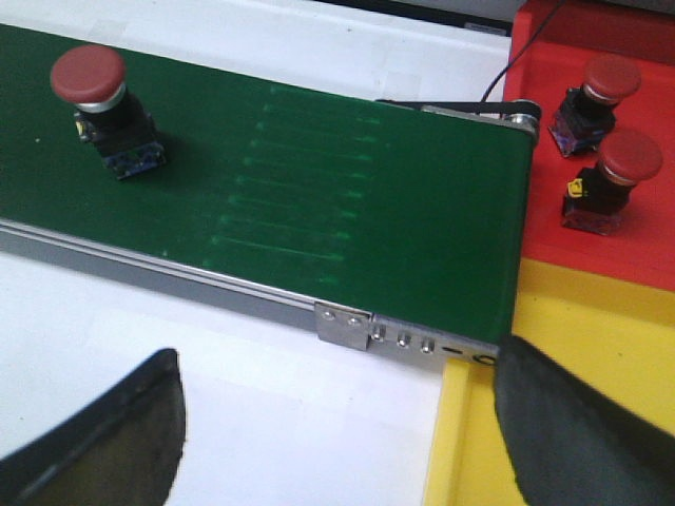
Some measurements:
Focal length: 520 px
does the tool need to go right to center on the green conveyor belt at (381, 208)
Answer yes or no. Yes
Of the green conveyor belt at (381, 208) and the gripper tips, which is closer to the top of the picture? The green conveyor belt at (381, 208)
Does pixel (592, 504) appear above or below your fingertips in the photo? Below
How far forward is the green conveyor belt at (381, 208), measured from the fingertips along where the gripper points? About 213 millimeters
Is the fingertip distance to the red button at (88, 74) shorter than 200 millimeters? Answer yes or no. No
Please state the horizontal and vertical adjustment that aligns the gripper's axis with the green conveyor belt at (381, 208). Right: 25 millimeters; down: 24 millimeters
